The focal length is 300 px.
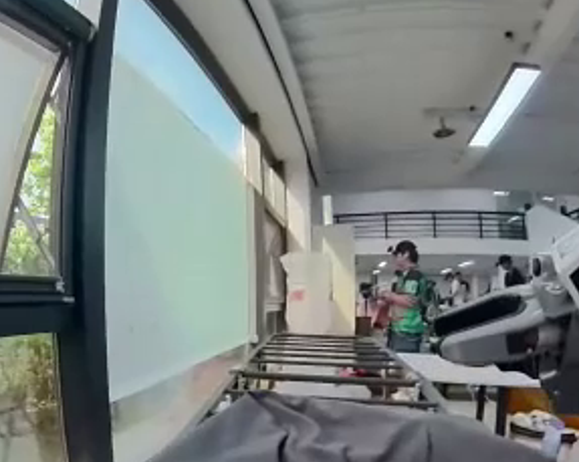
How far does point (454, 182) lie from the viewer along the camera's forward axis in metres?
4.210

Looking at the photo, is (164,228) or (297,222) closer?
(164,228)

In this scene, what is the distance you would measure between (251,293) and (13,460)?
6.127 feet

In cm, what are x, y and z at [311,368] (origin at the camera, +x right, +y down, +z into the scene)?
(8.3, 40.4, 87.7)

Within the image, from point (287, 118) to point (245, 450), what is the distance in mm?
2642

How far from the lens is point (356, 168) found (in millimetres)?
4524

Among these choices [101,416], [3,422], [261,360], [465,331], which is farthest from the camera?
[261,360]

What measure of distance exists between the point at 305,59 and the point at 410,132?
161.1 cm

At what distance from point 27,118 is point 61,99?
0.347 ft

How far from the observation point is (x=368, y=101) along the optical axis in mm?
3032

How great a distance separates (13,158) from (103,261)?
36.9cm

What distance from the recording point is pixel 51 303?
20.93 inches

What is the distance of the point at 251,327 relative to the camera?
2153mm

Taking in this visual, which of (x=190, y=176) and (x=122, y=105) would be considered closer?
(x=122, y=105)

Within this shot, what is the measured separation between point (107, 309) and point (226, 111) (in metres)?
1.730

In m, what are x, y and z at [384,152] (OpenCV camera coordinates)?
(1.178, -0.990, 4.057)

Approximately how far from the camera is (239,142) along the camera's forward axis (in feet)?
7.739

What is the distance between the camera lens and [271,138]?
2.977 metres

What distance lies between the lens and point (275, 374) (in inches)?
26.66

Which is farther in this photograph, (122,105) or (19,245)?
(122,105)

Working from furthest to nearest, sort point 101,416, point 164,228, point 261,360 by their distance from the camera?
point 164,228 → point 261,360 → point 101,416

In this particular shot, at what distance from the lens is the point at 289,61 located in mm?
2162

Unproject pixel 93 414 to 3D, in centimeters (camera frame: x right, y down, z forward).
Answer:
(-46.9, 43.6, 54.6)
